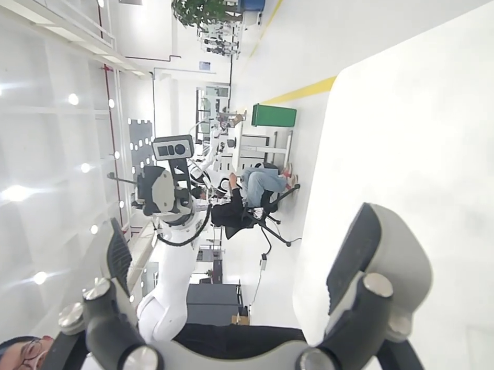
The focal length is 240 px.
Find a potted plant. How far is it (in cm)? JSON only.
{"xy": [198, 8], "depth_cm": 439.1}
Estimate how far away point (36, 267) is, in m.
4.195
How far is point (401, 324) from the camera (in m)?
0.070
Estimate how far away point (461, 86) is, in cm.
22.1
